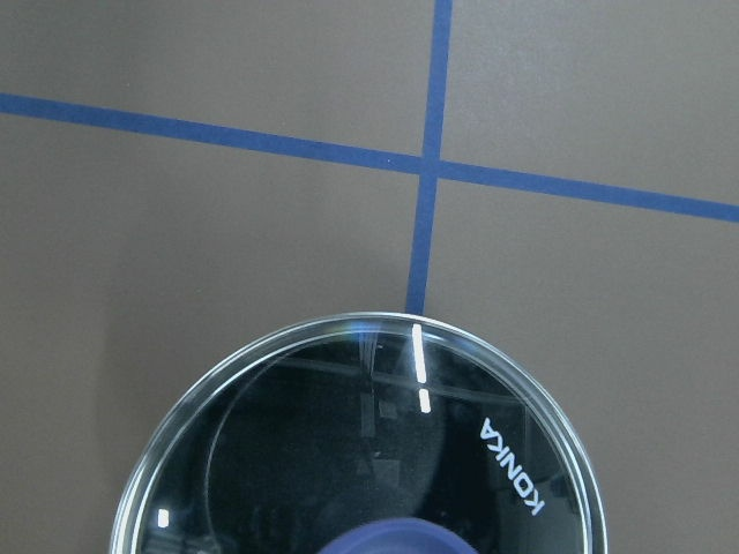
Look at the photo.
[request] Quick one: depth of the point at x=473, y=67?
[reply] Maybe 301 millimetres.
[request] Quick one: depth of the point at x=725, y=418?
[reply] Maybe 305 millimetres.
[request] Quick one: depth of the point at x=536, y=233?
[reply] Maybe 299 millimetres.
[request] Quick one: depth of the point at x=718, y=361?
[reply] Maybe 307 millimetres.
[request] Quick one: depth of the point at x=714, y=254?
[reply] Maybe 311 millimetres.
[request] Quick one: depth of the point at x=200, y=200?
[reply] Maybe 279 millimetres.
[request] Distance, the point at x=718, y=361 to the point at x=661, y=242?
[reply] Best guess: 76 millimetres.
